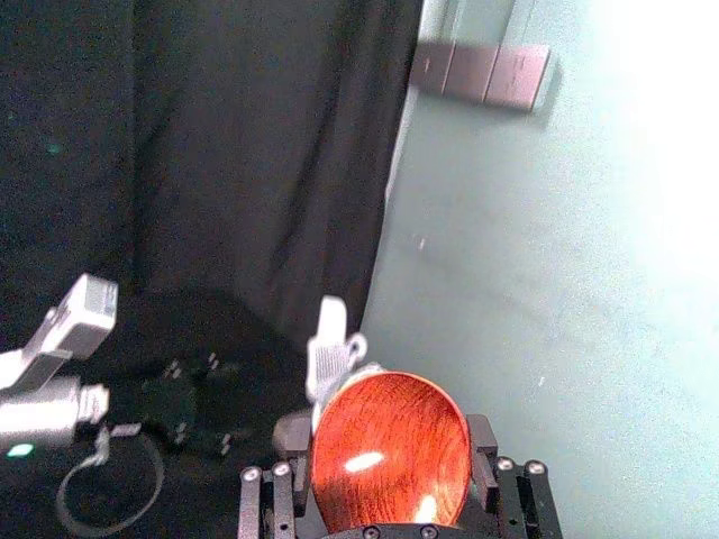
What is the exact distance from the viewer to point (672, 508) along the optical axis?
673 mm

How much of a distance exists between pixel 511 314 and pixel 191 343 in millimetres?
569

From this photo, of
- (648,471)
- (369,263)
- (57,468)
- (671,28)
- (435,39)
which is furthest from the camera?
(369,263)

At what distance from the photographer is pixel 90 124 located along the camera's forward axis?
668mm

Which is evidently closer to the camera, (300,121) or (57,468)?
(57,468)

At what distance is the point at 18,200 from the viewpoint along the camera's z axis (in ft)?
2.163

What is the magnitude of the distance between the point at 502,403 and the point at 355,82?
68.5 centimetres

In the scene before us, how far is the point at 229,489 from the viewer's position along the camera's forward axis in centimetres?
47.8

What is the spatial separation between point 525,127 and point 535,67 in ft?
0.318

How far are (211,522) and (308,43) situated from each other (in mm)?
752

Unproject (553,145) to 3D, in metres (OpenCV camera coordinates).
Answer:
(0.323, -0.208, 0.731)

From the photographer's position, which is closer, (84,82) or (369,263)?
(84,82)

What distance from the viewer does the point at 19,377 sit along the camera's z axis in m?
0.316

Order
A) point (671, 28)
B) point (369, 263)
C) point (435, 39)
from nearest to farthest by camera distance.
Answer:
point (671, 28) → point (435, 39) → point (369, 263)

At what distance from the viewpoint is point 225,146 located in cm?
80.0

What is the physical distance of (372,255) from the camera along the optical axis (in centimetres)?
98.6

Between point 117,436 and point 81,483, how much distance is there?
0.353 ft

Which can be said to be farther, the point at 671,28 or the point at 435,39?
the point at 435,39

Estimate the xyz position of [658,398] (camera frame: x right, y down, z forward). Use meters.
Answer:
(0.458, 0.195, 0.669)

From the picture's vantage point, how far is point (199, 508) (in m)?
0.448

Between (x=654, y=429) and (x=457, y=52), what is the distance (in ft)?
2.314

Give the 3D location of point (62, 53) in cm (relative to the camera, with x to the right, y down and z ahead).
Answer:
(-41.5, -30.5, 61.4)

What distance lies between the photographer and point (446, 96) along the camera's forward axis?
2.804 feet
